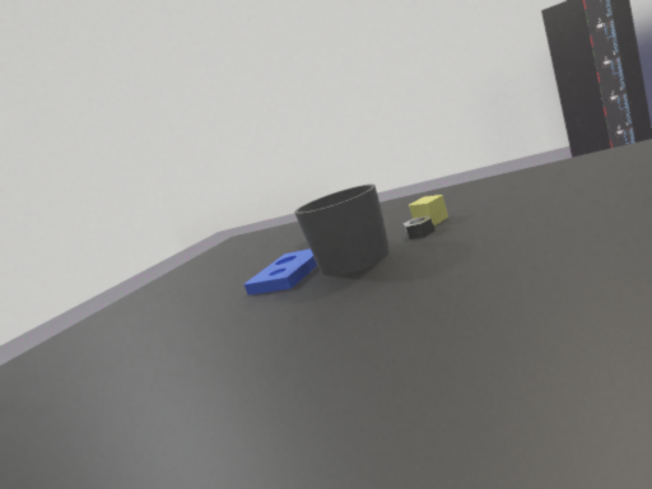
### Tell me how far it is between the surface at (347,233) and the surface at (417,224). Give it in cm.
about 10.1 cm

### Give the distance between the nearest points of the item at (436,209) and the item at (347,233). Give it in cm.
about 6.1 cm

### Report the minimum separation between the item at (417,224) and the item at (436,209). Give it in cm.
about 0.7 cm

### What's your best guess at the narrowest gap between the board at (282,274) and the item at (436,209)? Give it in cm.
about 12.0 cm

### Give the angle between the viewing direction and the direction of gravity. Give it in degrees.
about 77°

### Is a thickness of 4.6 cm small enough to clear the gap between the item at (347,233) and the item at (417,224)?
no

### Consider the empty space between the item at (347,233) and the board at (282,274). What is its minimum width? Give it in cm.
about 1.3 cm

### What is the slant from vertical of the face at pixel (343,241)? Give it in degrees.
about 5°

